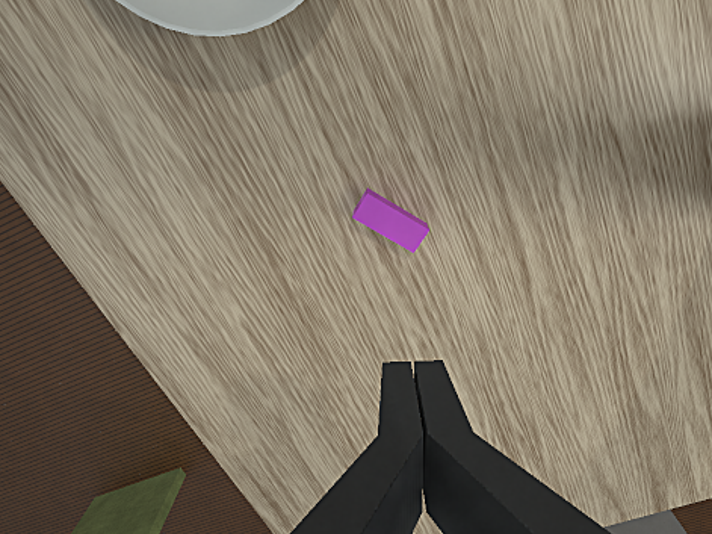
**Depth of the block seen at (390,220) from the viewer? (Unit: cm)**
34.4

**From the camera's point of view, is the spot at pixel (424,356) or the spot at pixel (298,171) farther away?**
spot at pixel (424,356)

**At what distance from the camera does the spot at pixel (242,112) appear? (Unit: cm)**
33.3

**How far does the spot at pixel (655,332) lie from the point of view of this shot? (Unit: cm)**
40.1

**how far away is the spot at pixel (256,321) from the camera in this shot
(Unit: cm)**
40.6

